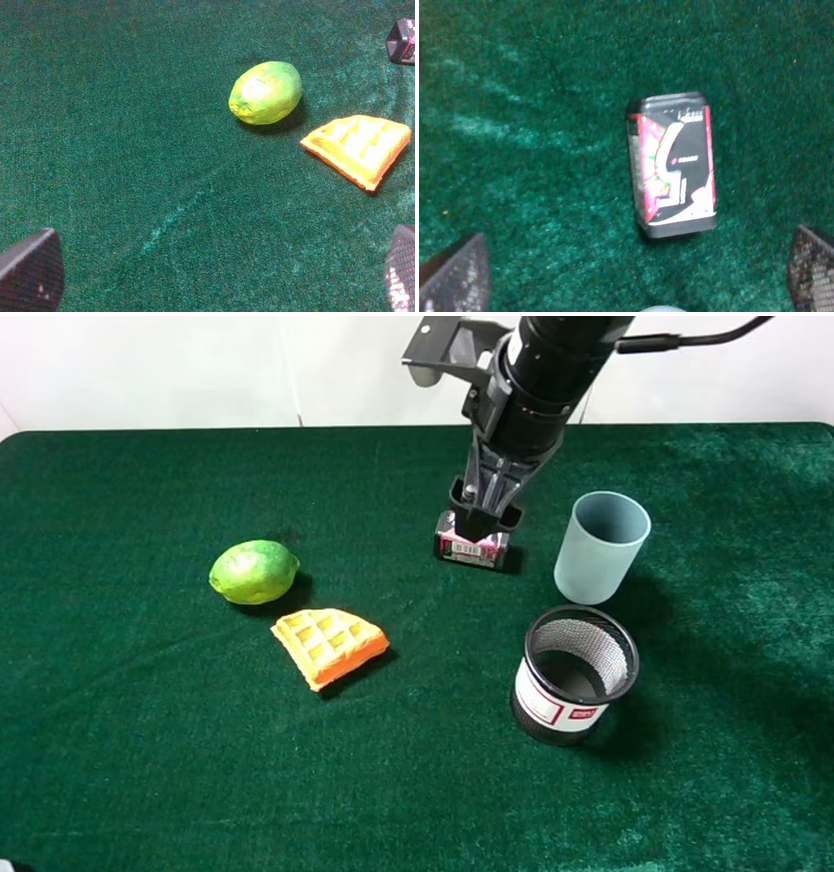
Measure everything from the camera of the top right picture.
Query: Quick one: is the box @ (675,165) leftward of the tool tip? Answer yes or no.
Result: No.
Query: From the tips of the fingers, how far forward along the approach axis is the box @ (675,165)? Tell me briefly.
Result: Measured along the approach axis, the fingertips are short of the box @ (675,165) by 99 millimetres.
